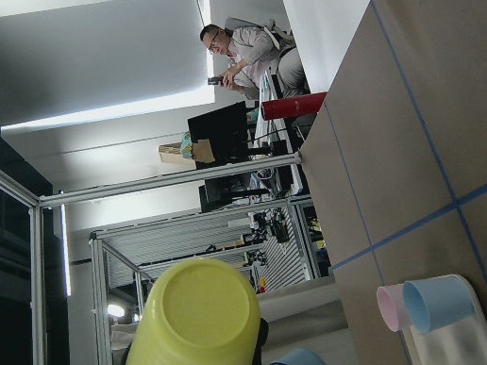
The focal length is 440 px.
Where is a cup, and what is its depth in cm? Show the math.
Location: (437, 301)
Opposite edges: (408, 310), (467, 288)
Size in the image = √((467 - 408)² + (310 - 288)²) = 63 px
Physical size ≈ 9.9 cm
Depth = focal length × physical size / size in the image = 440 × 9.9 / 63 = 69.1 cm
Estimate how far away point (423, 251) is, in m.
0.784
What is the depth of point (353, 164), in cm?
105.3
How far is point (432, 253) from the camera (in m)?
0.755
